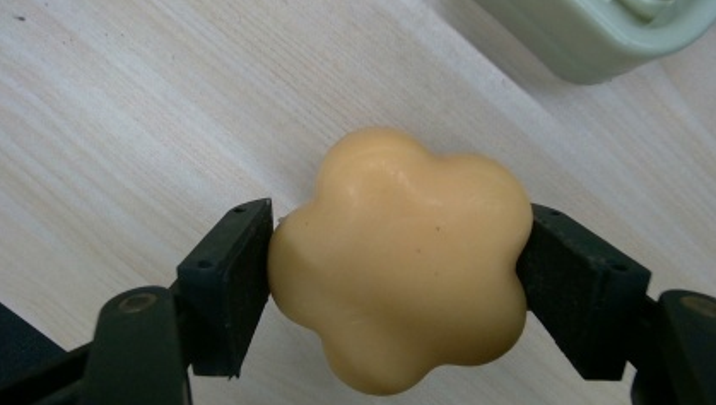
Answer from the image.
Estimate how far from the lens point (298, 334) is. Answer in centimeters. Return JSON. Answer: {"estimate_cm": 15.6}
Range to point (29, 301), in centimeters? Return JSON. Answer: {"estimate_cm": 15.7}
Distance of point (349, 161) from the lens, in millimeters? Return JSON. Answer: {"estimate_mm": 79}
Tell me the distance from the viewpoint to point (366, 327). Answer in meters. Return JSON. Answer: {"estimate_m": 0.082}
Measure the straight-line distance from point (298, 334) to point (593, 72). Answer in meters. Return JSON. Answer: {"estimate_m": 0.150}
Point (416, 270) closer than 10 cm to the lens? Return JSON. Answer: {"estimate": true}
